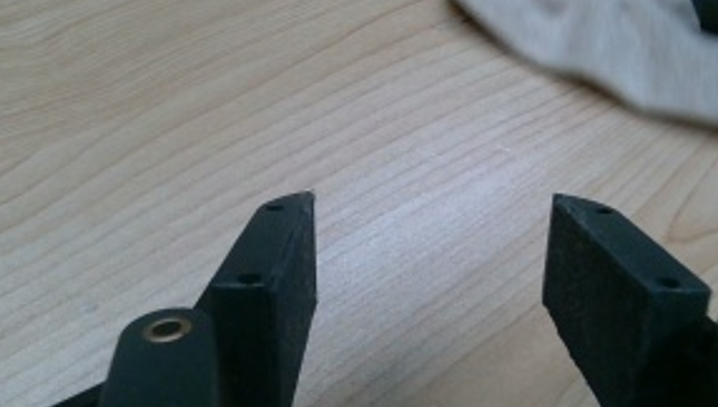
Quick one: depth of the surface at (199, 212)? 15.6 cm
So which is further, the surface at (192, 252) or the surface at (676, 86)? the surface at (676, 86)
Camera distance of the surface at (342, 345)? 13.5 cm
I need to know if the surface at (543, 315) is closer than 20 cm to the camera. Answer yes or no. yes
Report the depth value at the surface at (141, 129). 17.1 cm
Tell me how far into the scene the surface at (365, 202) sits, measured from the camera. 16.0 cm
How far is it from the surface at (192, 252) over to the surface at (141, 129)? 4.8 cm
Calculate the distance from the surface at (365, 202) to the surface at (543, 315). 5.8 cm
